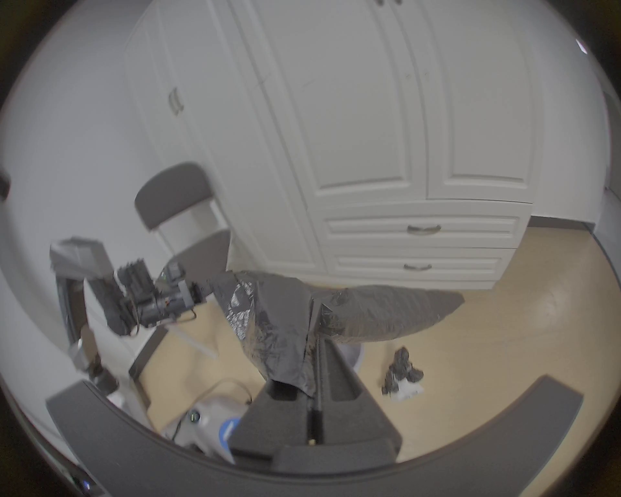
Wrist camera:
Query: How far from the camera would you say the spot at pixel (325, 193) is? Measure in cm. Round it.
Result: It's about 53 cm away.
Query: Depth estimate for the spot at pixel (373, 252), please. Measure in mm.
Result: I'd estimate 629 mm.
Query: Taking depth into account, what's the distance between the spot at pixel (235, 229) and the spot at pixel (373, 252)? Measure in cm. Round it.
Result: About 69 cm apart.
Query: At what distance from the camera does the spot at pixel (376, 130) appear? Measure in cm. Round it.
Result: The depth is 36 cm.
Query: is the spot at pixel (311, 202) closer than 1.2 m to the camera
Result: yes
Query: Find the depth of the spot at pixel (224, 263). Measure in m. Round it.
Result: 0.50 m, roughly.
